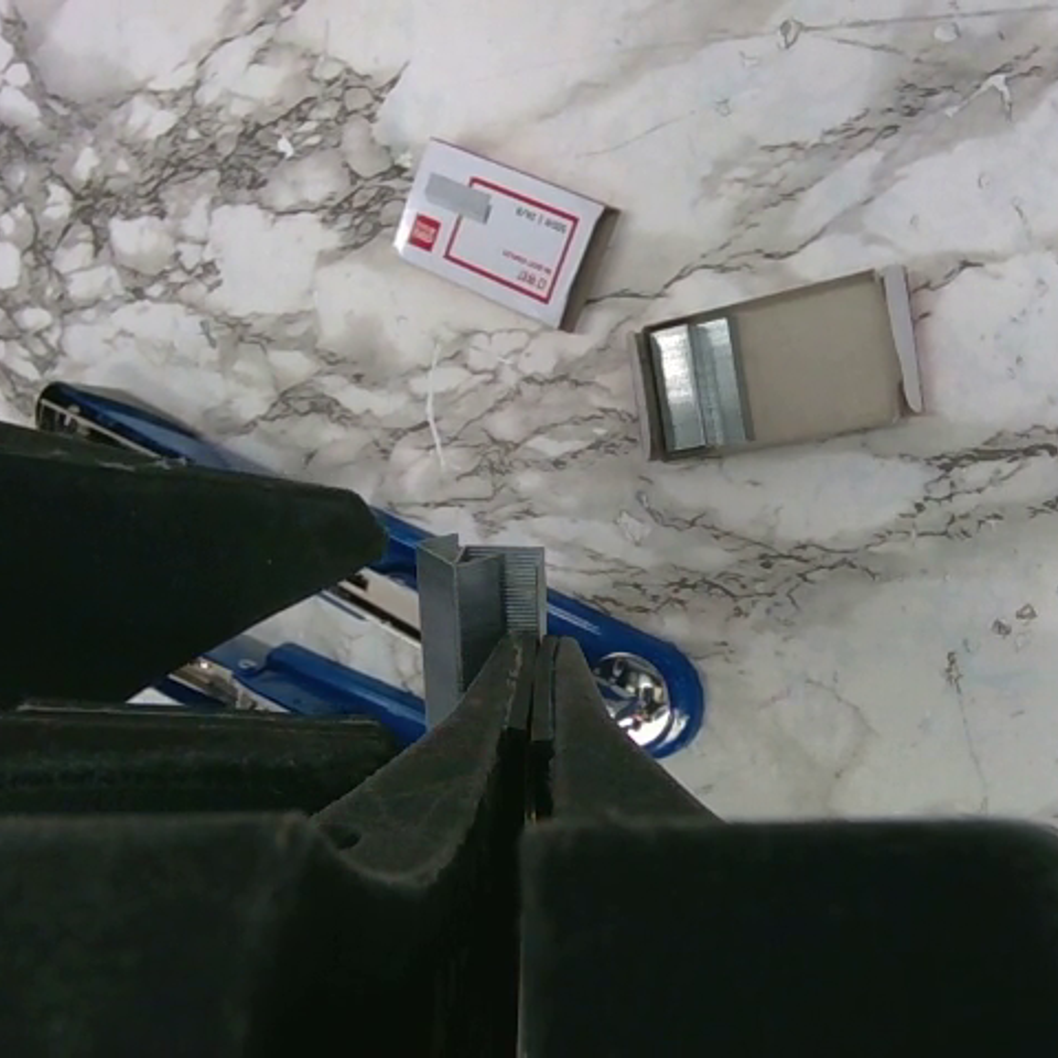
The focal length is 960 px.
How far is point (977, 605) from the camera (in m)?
0.25
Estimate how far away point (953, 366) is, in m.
0.25
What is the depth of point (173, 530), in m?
0.16
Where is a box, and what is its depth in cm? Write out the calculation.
Pixel: (501, 232)
Edges: (478, 291), (525, 175)
Size in pixels = sqrt((525 - 478)**2 + (291 - 175)**2) = 125 px
Actual size ~ 3.8 cm
Distance = focal length * actual size / size in pixels = 960 * 3.8 / 125 = 29.2 cm
